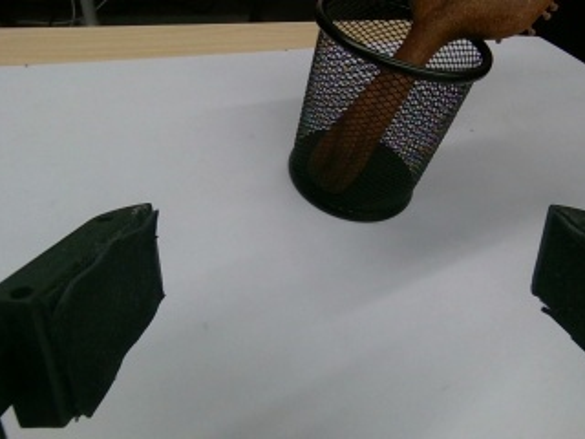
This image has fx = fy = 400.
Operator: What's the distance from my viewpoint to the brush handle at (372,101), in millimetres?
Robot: 179 millimetres or so.
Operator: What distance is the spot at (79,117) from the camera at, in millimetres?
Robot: Looks like 257 millimetres.
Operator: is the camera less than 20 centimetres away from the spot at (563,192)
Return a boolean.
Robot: false
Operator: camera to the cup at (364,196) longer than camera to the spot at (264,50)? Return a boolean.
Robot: false
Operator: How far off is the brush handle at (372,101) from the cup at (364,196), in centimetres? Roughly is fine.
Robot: Around 6 centimetres.
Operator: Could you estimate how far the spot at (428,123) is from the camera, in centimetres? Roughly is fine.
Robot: Somewhere near 19 centimetres.
